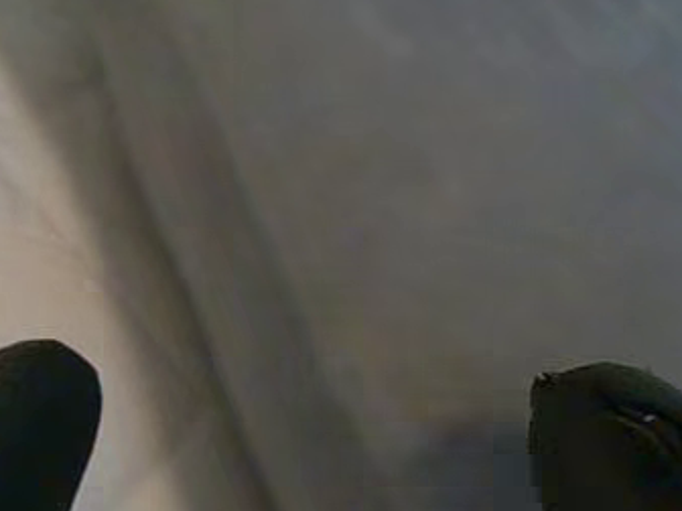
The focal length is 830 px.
What distance is there between the point at (354, 327) and the point at (473, 453) in centimeters? Round it.
It comes to 3 centimeters.
Which of the point at (199, 489) and the point at (520, 67) is at the front, depth-wise?
Closer: the point at (520, 67)
Give me the range from the camera to the point at (266, 173). In centimeters, please. Round it.
15 centimeters or so.
For my depth test, please say which of the point at (354, 327) and the point at (1, 441) is the farther object.
The farther one is the point at (354, 327).
quick check: the point at (473, 453) or the point at (380, 236) closer to cam?
The point at (473, 453) is nearer the lens.
Work out how far the point at (520, 67) is from the point at (380, 236). In centimeters, please. Round it.
About 4 centimeters, straight-line.
